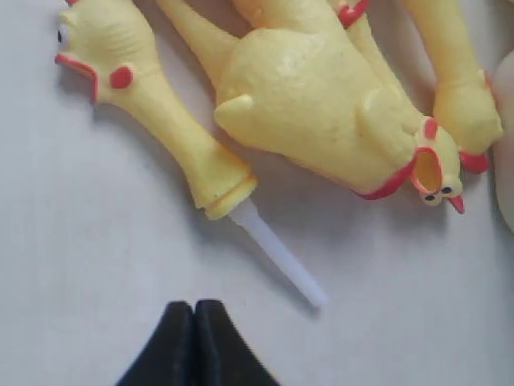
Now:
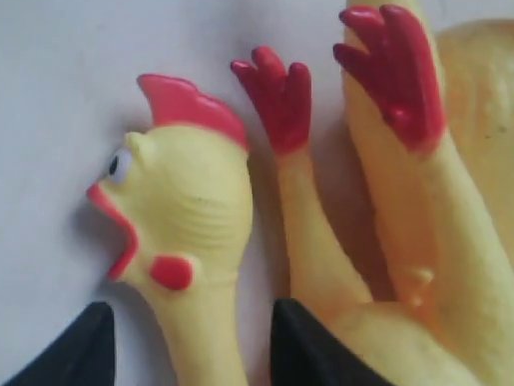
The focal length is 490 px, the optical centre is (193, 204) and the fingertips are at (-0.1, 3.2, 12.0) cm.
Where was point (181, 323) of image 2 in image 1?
[141, 103]
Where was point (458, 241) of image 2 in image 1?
out of view
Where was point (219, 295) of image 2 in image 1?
[153, 78]
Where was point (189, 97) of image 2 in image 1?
out of view
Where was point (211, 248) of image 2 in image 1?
[133, 52]
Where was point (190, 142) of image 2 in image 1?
[91, 1]
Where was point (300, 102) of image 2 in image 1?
out of view
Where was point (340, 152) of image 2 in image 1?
out of view
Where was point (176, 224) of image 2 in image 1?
[107, 49]
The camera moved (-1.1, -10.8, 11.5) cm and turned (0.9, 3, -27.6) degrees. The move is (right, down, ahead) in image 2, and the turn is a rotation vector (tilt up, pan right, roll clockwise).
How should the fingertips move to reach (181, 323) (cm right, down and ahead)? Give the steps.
Match in image 1: (141, 103)
Lens distortion: small
Corrected for the turn = (141, 103) rotated by (-0.9, -3, 27.6) degrees = (167, 92)
Shift in y = 92 - 323 = -231 px
Pixels from centre = 92 - 204 = -112 px
Depth = (focal length * move down - pixels from centre * move ahead) / shift = (490 * (-10.8) - (-112) * 11.5) / (-231) = (-5292 - (-1288)) / (-231) = -4004 / (-231) = 17.3 cm
Right of the camera = (x - centre x) * depth / focal length = (181 - 193) * 17.3 / 490 = -0.4 cm
Down from the camera = (y - centre y) * depth / focal length = (323 - 204) * 17.3 / 490 = 4.2 cm
From the fingertips = (right, down, depth) - fingertips = (-0.4, 4.2, 17.3) - (-0.1, 3.2, 12.0) = (-0.3, 1.0, 5.3) cm
Between the fingers? no
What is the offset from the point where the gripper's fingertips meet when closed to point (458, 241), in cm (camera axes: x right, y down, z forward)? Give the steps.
Match in image 1: out of view, so can't triangulate
Depth ≈ 15.4 cm
Right of the camera = (x - centre x) * depth / focal length = (458 - 193) * 15.4 / 490 = 8.3 cm
Down from the camera = (y - centre y) * depth / focal length = (241 - 204) * 15.4 / 490 = 1.2 cm
From the fingertips = (right, down, depth) - fingertips = (8.3, 1.2, 15.4) - (-0.1, 3.2, 12.0) = (8.4, -2.0, 3.4) cm
Between the fingers? no
